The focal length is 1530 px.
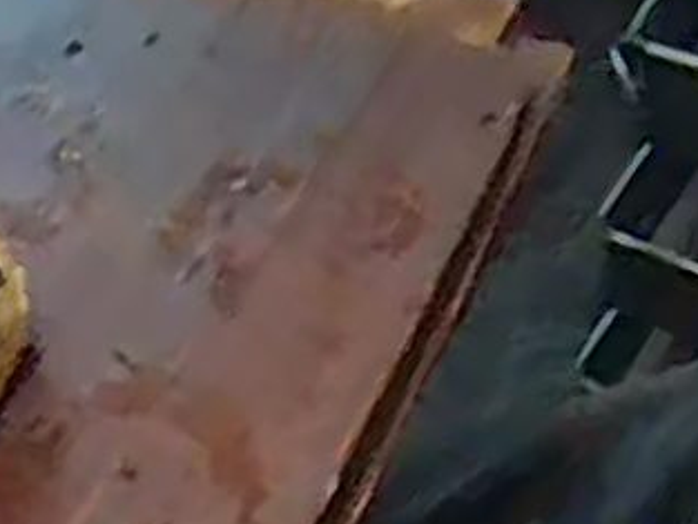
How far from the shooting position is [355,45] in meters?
0.50

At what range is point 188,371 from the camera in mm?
404

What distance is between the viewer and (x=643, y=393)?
0.58m

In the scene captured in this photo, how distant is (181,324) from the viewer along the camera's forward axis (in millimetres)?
416

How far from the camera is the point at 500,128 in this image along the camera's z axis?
46.4 centimetres

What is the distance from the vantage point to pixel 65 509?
1.242ft

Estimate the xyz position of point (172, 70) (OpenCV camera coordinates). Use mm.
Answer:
(-58, -63, 509)

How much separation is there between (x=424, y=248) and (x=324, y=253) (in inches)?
1.12

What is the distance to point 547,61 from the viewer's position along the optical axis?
19.31 inches

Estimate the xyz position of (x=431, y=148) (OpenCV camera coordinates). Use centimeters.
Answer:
(2.6, -3.5, 46.9)

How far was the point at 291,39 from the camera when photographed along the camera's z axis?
503 millimetres

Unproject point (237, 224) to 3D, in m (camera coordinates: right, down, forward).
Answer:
(-0.032, -0.011, 0.437)

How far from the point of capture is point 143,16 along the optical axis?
0.52 meters
